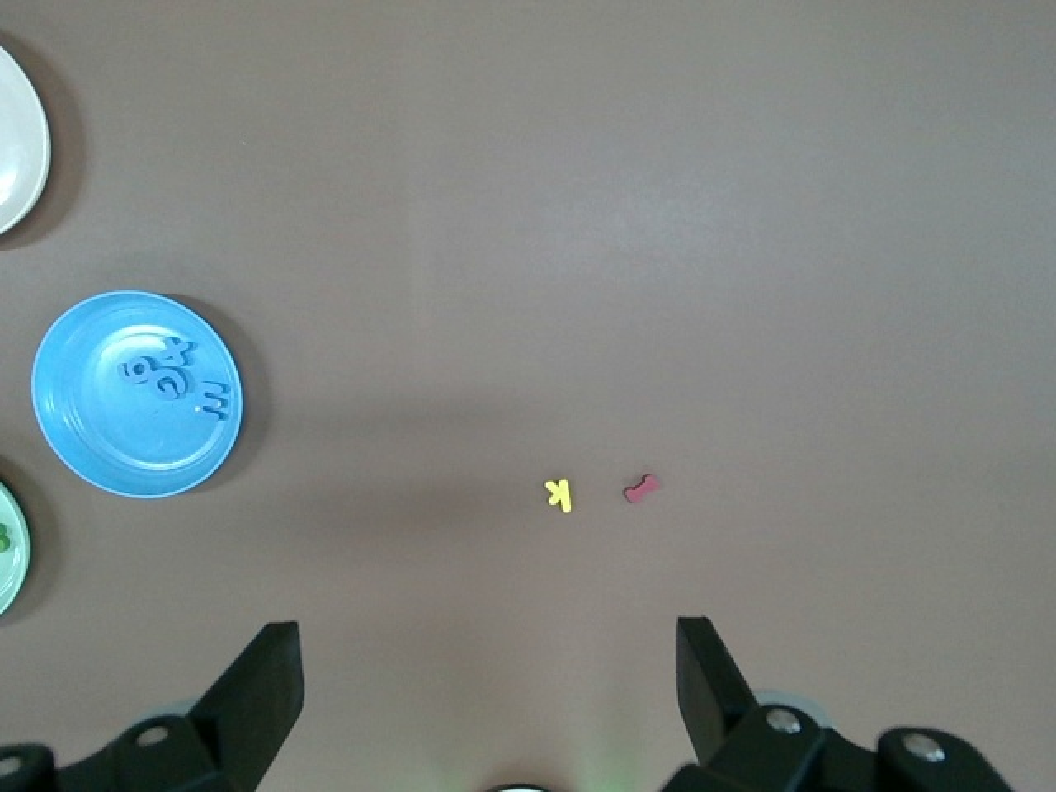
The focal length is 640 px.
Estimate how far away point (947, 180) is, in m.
0.594
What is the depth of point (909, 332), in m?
0.616
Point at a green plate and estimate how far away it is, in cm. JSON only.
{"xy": [12, 520], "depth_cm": 62.3}
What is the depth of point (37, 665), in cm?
66.8
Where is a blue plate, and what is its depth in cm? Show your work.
Pixel: (137, 388)
Edge pixels: (60, 317), (214, 471)
Apparent span = √((214 - 60)² + (471 - 317)²) = 218 px
Real span ≈ 19.7 cm
Depth = focal length × real span / apparent span = 640 × 19.7 / 218 = 57.8 cm
